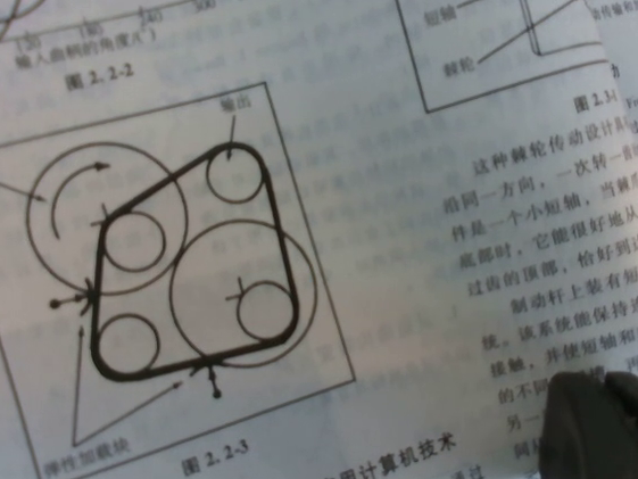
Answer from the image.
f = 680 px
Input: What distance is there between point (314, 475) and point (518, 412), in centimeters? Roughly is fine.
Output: about 3 cm
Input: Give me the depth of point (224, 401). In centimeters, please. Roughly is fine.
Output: about 10 cm
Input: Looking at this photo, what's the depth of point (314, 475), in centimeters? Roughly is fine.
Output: about 11 cm
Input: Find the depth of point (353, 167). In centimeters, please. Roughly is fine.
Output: about 11 cm
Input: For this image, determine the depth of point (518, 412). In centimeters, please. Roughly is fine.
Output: about 11 cm
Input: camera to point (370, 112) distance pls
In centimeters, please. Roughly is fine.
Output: about 11 cm
